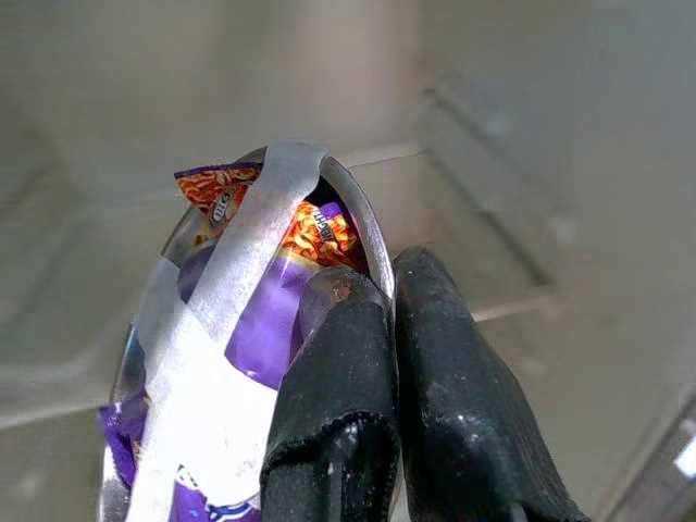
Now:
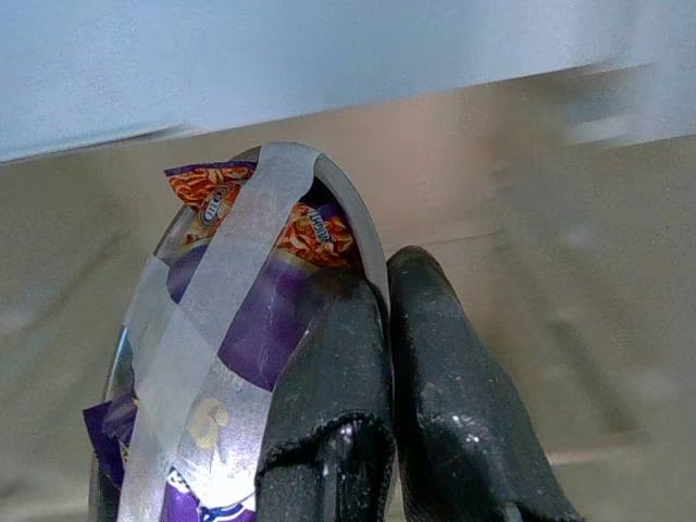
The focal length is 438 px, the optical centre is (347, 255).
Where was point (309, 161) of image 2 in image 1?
moved
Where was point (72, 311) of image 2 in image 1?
[5, 245]
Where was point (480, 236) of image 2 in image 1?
[411, 156]
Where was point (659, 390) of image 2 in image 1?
[565, 238]
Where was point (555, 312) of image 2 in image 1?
[481, 205]
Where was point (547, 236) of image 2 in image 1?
[471, 136]
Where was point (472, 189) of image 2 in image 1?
[402, 110]
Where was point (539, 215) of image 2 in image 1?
[464, 119]
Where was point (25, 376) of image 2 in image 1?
out of view
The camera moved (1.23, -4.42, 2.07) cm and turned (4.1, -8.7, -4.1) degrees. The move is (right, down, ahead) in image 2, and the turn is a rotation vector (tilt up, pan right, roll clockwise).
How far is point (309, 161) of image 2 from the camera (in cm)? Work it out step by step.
In image 1: it moved, so can't triangulate
Estimated depth ≈ 11.8 cm
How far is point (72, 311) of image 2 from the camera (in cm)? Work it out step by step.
In image 1: (5, 245)
Lens distortion: small
Without the rotation = (5, 245) rotated by (-4.1, 8.7, 4.1) degrees = (102, 256)
Disparity in y = 256 - 311 = -55 px
Pixels from centre = 256 - 255 = 1 px
Depth = (focal length · move down - pixels from centre · move ahead) / disparity = (438 · (-4.42) - 1 · 2.07) / (-55) = (-1935.96 - 2.07) / (-55) = -1938.03 / (-55) = 35.2 cm
